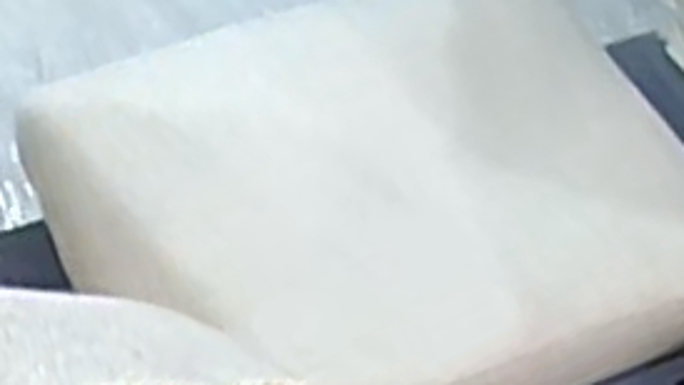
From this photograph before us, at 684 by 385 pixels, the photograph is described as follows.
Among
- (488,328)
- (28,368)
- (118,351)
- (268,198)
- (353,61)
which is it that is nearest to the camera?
(28,368)

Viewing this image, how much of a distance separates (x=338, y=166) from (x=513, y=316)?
19.2 cm

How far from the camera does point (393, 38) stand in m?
1.19

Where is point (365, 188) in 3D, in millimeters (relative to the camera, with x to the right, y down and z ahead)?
(17, -3, 1030)

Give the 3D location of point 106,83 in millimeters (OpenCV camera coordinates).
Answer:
(-187, -87, 1160)

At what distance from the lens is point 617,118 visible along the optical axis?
106.3 centimetres

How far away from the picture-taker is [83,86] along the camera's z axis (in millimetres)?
1163

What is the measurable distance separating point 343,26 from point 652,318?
40.9 cm

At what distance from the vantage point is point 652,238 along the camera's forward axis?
0.97 m

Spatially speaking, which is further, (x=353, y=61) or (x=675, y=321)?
(x=353, y=61)

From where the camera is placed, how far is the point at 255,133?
1.10 meters

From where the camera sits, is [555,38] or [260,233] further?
[555,38]

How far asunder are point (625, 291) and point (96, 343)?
1.695 ft

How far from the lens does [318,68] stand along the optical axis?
3.825 feet

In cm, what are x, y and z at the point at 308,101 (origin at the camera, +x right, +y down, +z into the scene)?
(-2.6, -7.2, 113.1)

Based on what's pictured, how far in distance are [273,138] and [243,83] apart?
7.8 cm

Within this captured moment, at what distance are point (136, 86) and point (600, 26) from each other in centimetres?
55.9

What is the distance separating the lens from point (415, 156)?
1.05 metres

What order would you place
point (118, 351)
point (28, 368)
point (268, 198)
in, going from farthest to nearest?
point (268, 198) > point (118, 351) > point (28, 368)

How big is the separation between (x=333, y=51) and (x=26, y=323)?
2.355ft

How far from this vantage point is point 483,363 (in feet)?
3.10

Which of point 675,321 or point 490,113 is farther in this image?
point 490,113

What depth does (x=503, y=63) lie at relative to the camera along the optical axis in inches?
45.18
